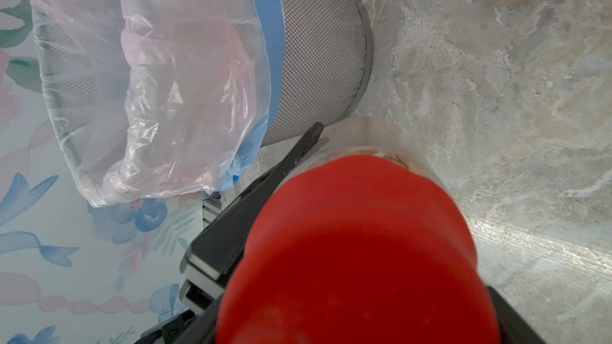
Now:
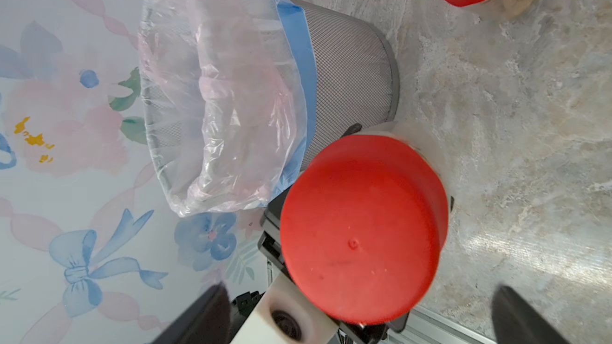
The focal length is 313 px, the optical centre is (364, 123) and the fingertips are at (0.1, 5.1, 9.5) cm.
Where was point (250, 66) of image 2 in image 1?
[198, 23]
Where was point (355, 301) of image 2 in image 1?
out of view
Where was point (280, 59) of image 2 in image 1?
[240, 15]
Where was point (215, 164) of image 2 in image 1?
[145, 151]
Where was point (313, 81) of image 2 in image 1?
[280, 48]
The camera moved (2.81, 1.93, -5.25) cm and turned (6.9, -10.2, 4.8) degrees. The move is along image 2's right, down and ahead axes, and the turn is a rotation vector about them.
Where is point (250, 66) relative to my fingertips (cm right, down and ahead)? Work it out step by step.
Match in image 1: (198, 23)
Lens distortion: small
Without the rotation = (198, 23) rotated by (-6.9, 10.2, -4.8) degrees = (262, 79)
Disparity in y = 79 − 66 = 13 px
Pixels from centre = 79 − 123 = -44 px
Depth = (focal length × move down − pixels from centre × move ahead) ÷ disparity = (313 × 1.93 − (-44) × (-5.25)) ÷ 13 = (604.09 − 231) ÷ 13 = 373.09 ÷ 13 = 28.7 cm
Right of the camera ≈ -10.5 cm
Down from the camera ≈ -4.9 cm
From the fingertips = (right, down, depth) − fingertips = (-10.5, -4.9, 28.7) − (0.1, 5.1, 9.5) = (-10.6, -10.0, 19.2) cm
If I closed now, would that point be between the fingertips? no
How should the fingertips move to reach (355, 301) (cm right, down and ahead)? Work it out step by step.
Match in image 1: out of view, so can't triangulate
Estimated depth ≈ 11.4 cm
Right of the camera ≈ -0.3 cm
Down from the camera ≈ 6.0 cm
From the fingertips = (right, down, depth) − fingertips = (-0.3, 6.0, 11.4) − (0.1, 5.1, 9.5) = (-0.4, 0.9, 1.9) cm
If I closed now, would that point be between the fingertips? maybe
